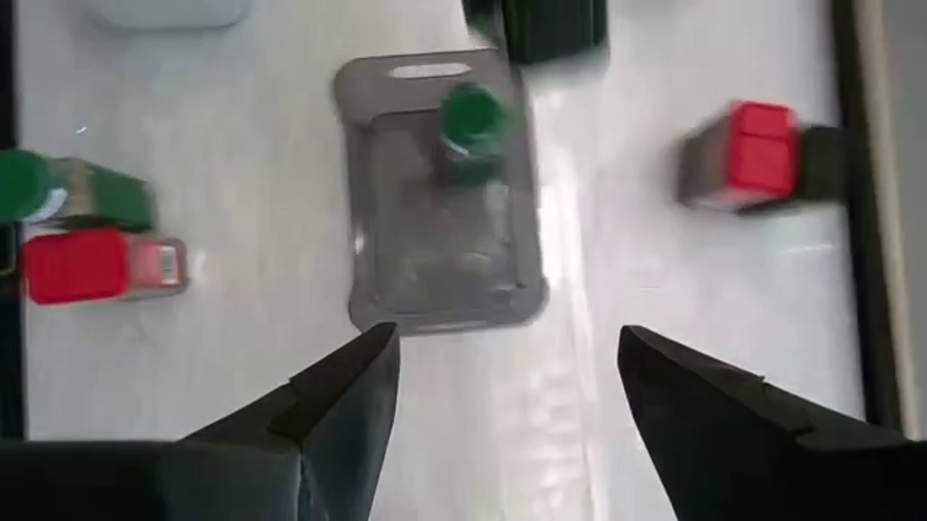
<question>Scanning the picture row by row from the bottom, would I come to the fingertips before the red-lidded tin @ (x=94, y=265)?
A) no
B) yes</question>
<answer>B) yes</answer>
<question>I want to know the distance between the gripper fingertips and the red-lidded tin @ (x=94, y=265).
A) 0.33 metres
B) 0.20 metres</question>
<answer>A) 0.33 metres</answer>
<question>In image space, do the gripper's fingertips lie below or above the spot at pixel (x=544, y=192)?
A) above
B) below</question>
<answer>B) below</answer>
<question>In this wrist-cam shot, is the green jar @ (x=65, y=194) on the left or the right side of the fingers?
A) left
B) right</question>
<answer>A) left</answer>
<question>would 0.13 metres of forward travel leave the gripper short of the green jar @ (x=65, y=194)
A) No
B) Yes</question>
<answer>B) Yes</answer>
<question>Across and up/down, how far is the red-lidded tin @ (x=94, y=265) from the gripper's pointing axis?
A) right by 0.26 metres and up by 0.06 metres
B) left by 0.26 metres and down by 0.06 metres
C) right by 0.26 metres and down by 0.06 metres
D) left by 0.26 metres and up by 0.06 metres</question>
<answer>B) left by 0.26 metres and down by 0.06 metres</answer>
